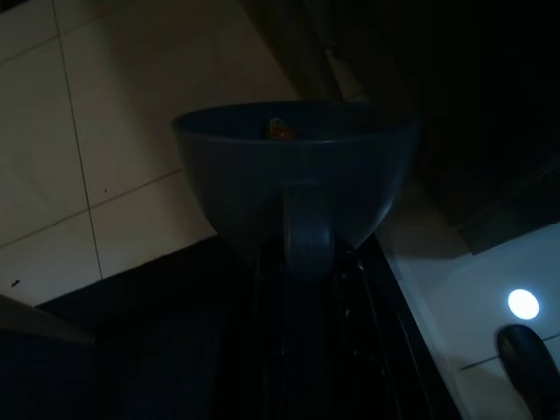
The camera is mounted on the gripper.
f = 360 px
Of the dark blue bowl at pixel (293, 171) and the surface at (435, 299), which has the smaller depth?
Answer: the dark blue bowl at pixel (293, 171)
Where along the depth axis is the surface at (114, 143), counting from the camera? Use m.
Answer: approximately 0.838 m
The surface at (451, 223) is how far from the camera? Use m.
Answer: approximately 0.649 m
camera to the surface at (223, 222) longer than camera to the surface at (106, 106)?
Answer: no
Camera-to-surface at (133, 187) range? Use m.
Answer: approximately 0.790 m
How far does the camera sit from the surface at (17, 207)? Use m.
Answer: approximately 0.836 m
